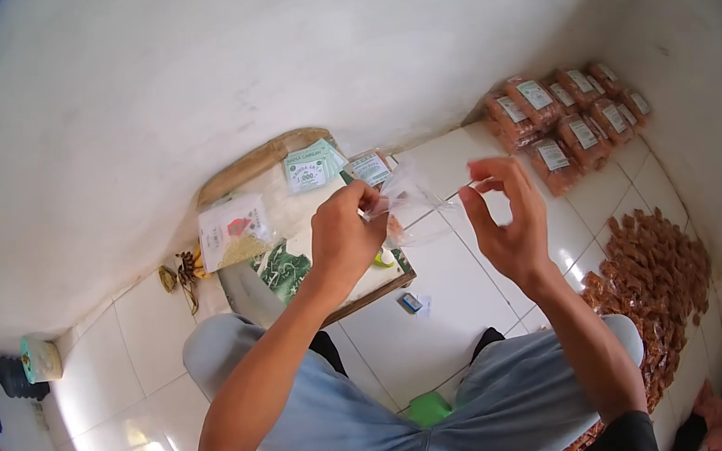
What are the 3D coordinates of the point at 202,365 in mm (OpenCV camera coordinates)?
(-191, 165, 271)

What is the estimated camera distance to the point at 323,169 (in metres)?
0.645

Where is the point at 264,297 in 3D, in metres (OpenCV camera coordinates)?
(-0.210, 0.154, 0.579)

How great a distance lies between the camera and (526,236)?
22.3 centimetres

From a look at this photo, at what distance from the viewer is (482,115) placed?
816 mm

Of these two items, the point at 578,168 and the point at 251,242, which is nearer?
the point at 251,242

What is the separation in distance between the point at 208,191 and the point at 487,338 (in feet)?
2.567

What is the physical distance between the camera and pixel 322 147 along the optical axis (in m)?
0.663

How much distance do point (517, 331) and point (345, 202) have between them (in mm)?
642

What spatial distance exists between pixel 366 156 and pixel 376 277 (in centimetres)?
39.8

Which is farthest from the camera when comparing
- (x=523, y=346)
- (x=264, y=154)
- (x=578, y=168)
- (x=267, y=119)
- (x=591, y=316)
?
(x=578, y=168)

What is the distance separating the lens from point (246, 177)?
0.641 m

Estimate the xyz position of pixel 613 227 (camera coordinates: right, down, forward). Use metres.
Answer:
(0.848, -0.001, 0.672)

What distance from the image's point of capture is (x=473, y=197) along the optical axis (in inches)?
9.91

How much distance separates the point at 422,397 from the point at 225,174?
2.414ft

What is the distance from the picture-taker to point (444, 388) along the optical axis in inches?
24.53

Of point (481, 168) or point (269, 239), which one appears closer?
point (481, 168)

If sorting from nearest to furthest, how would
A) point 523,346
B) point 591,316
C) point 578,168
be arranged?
point 591,316, point 523,346, point 578,168

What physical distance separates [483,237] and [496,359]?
16.71 inches

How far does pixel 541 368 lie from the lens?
1.060 feet

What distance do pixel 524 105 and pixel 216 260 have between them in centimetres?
95.3

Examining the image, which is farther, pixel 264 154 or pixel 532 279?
pixel 264 154

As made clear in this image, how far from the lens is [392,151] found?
0.860 meters
